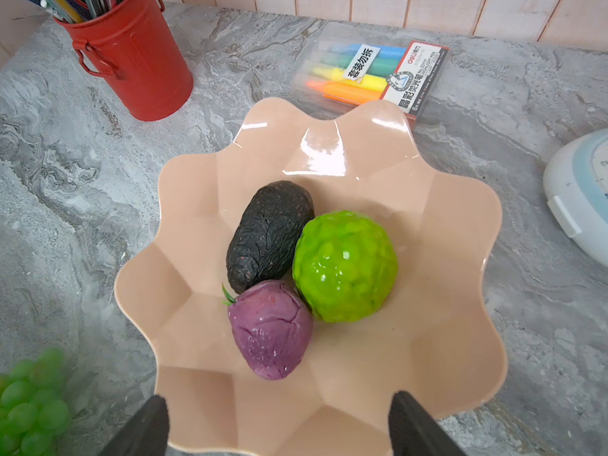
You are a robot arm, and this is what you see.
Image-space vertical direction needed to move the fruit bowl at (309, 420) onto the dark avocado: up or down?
Up.
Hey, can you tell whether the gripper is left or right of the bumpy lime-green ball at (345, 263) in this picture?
Left.
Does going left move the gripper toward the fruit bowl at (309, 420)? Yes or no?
No.
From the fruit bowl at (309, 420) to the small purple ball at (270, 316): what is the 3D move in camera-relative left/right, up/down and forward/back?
Left by 25 millimetres, up by 61 millimetres and back by 4 millimetres.
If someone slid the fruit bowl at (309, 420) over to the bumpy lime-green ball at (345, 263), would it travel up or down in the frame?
Up.
